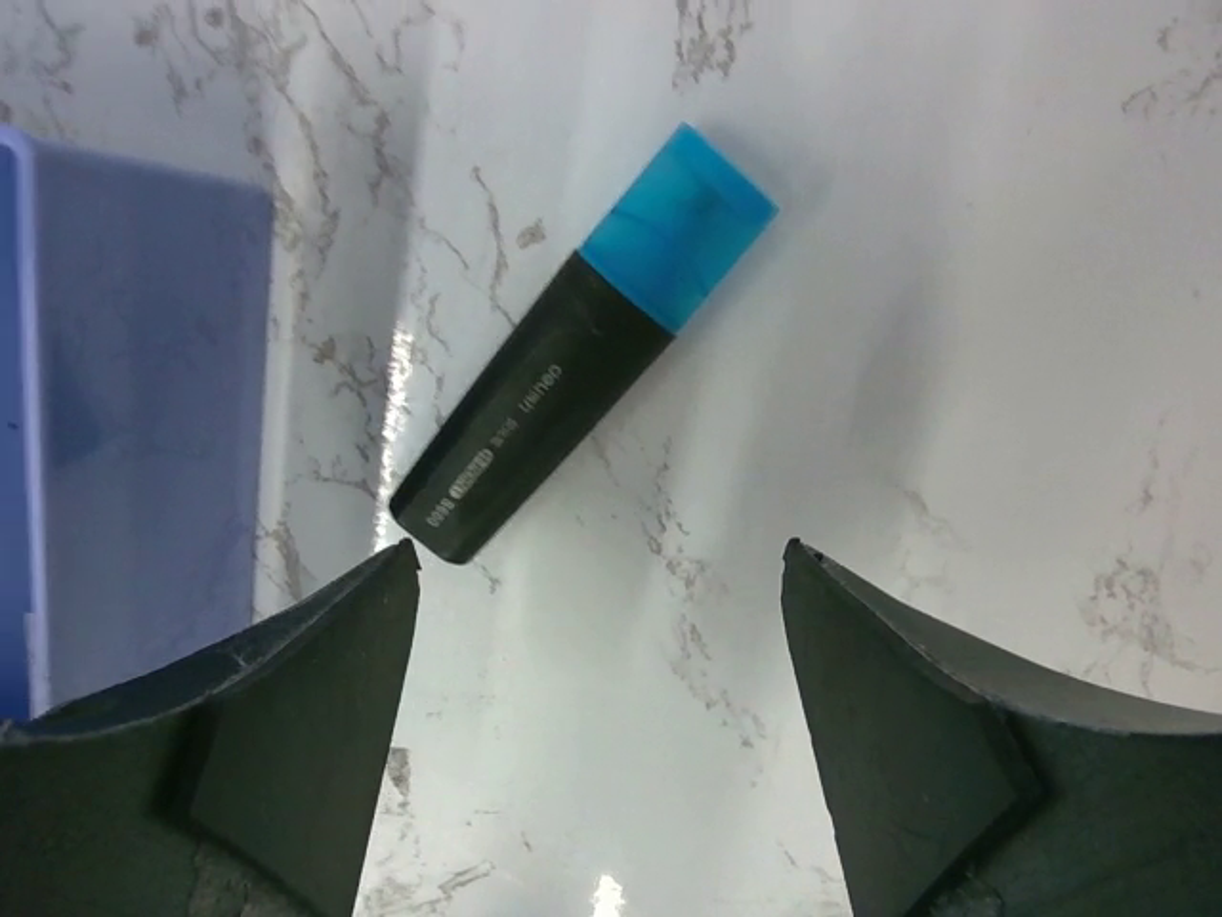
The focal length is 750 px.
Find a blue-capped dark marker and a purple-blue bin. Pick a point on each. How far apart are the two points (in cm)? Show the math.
Blue-capped dark marker: at (631, 287), depth ≈ 14.7 cm
Purple-blue bin: at (134, 262), depth ≈ 12.2 cm
Gap across the image ≈ 8.2 cm
Depth gap = 14.7 − 12.2 = 2.5 cm
Distance = √(gap across the image² + depth gap²) = √(8.2² + 2.5²) = 8.6 cm
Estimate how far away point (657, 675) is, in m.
0.188
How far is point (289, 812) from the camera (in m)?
0.089
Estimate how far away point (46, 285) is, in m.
0.103
